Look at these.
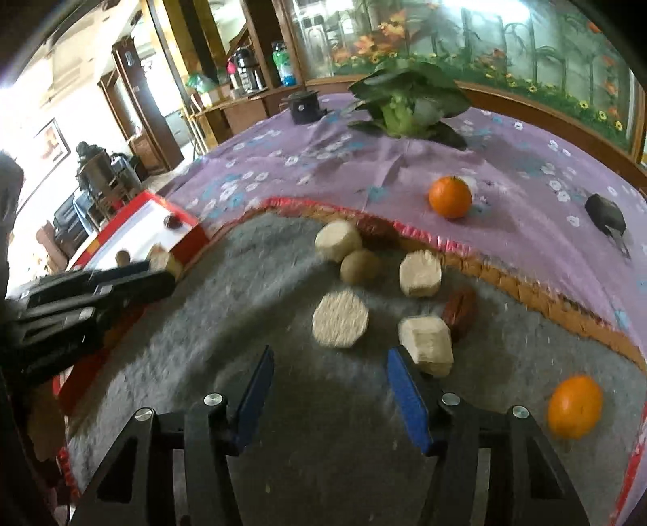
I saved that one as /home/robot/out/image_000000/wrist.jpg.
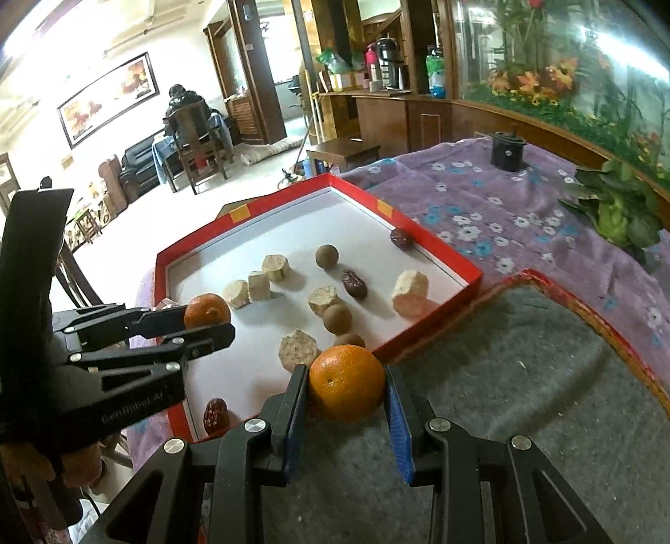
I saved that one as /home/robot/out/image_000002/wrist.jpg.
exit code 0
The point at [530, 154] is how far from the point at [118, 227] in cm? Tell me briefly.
Looks like 388.7 centimetres.
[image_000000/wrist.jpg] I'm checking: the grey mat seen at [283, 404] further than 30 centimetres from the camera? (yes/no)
No.
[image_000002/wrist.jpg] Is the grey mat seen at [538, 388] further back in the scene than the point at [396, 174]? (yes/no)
No.
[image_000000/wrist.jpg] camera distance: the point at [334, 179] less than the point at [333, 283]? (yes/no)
No.
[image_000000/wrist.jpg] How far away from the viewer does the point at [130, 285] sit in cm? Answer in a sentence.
I'd estimate 10.6 centimetres.
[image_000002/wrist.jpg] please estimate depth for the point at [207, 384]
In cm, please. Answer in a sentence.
That's 18.8 centimetres.
